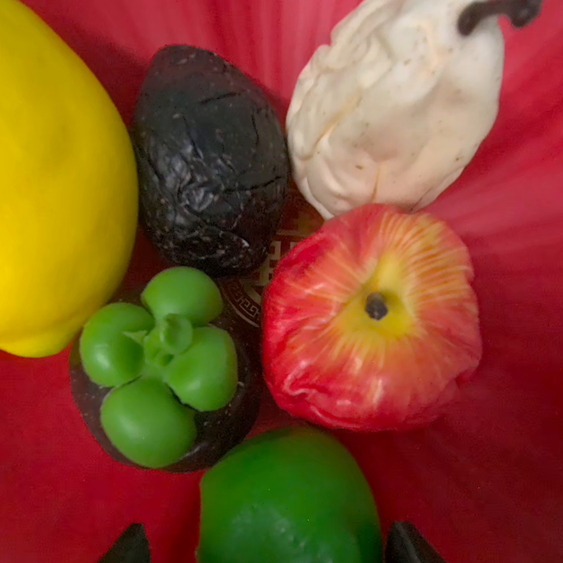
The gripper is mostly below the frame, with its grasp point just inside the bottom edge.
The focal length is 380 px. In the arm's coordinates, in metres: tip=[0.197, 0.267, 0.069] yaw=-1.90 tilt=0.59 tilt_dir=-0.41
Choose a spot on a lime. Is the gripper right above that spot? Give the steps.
Lime: at (287, 551)
Going straight down, the gripper lands at: (263, 545)
Offset right in the picture: about 0.004 m
Offset up in the picture: about 0.004 m
Picture right, in the arm's axes = (cos(yaw), sin(yaw)) = (cos(-1.90), sin(-1.90)) = (-0.323, -0.946)
Picture up, in the arm's axes = (-sin(yaw), cos(yaw)) = (0.946, -0.323)
Move = offset right * picture right + offset up * picture up = 0.004 * (-0.323, -0.946) + 0.004 * (0.946, -0.323) = (0.002, -0.005) m
Goal = tip + move = (0.197, 0.267) + (0.002, -0.005) = (0.199, 0.262) m
Length of the move = sqrt(0.002^2 + (-0.005)^2) = 0.005 m
Lined up (within 0.02 m)? 0.005 < 0.02, so yes
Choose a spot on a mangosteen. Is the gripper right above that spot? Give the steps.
Mangosteen: at (163, 375)
Going straight down, the gripper lands at: (263, 545)
Offset right in the picture: about -0.026 m
Offset up in the picture: about 0.040 m
Picture right, in the arm's axes = (cos(yaw), sin(yaw)) = (cos(-1.90), sin(-1.90)) = (-0.323, -0.946)
Picture up, in the arm's axes = (-sin(yaw), cos(yaw)) = (0.946, -0.323)
Move = offset right * picture right + offset up * picture up = -0.026 * (-0.323, -0.946) + 0.040 * (0.946, -0.323) = (0.046, 0.012) m
Goal = tip + move = (0.197, 0.267) + (0.046, 0.012) = (0.243, 0.279) m
Length of the move = sqrt(0.046^2 + 0.012^2) = 0.048 m
Lined up (within 0.02 m)? 0.048 >= 0.02, so no
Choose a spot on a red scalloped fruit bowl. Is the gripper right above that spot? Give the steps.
Red scalloped fruit bowl: at (560, 285)
Going straight down, the gripper lands at: (263, 545)
Offset right in the picture: about 0.114 m
Offset up in the picture: about 0.072 m
Picture right, in the arm's axes = (cos(yaw), sin(yaw)) = (cos(-1.90), sin(-1.90)) = (-0.323, -0.946)
Picture up, in the arm's axes = (-sin(yaw), cos(yaw)) = (0.946, -0.323)
Move = offset right * picture right + offset up * picture up = 0.114 * (-0.323, -0.946) + 0.072 * (0.946, -0.323) = (0.031, -0.131) m
Goal = tip + move = (0.197, 0.267) + (0.031, -0.131) = (0.228, 0.136) m
Length of the move = sqrt(0.031^2 + (-0.131)^2) = 0.135 m
Lined up (within 0.02 m)? 0.135 >= 0.02, so no
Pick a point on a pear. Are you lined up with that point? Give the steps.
Pear: at (389, 103)
Going straight down, the gripper lands at: (263, 545)
Offset right in the picture: about 0.030 m
Offset up in the picture: about 0.103 m
Picture right, in the arm's axes = (cos(yaw), sin(yaw)) = (cos(-1.90), sin(-1.90)) = (-0.323, -0.946)
Picture up, in the arm's axes = (-sin(yaw), cos(yaw)) = (0.946, -0.323)
Move = offset right * picture right + offset up * picture up = 0.030 * (-0.323, -0.946) + 0.103 * (0.946, -0.323) = (0.088, -0.062) m
Goal = tip + move = (0.197, 0.267) + (0.088, -0.062) = (0.285, 0.205) m
Length of the move = sqrt(0.088^2 + (-0.062)^2) = 0.108 m
Lined up (within 0.02 m)? 0.108 >= 0.02, so no
